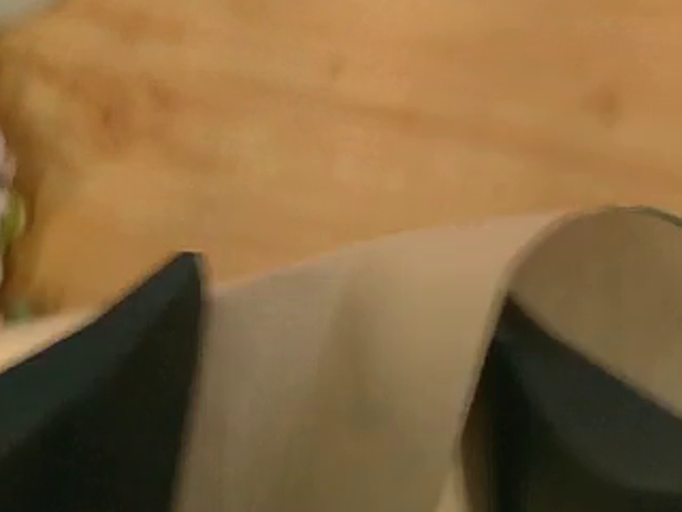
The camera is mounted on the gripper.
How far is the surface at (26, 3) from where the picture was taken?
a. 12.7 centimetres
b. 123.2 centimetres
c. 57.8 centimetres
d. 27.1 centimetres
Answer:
c
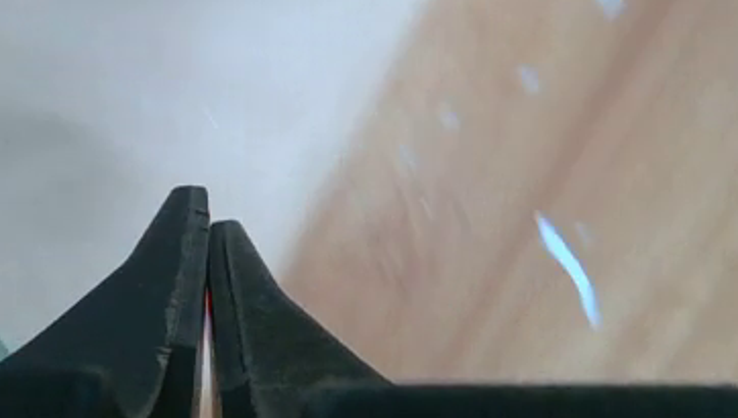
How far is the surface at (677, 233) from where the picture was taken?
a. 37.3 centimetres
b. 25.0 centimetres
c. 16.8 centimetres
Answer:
b
